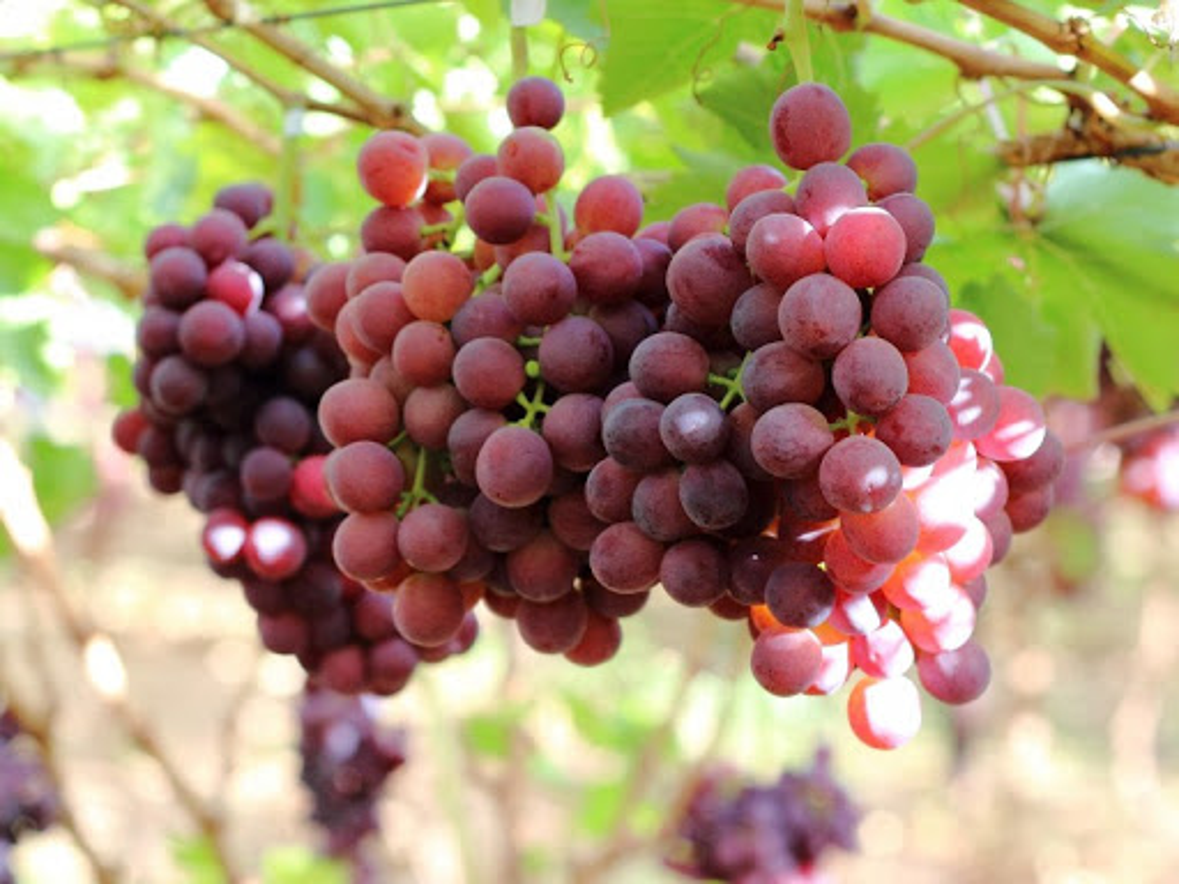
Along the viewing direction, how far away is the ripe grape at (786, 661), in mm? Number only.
475
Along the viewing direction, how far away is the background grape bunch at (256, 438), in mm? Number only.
616
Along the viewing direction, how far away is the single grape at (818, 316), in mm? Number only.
446
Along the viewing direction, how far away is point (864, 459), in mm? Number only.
439
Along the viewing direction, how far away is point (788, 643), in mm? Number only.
475
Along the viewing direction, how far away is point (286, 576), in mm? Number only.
609
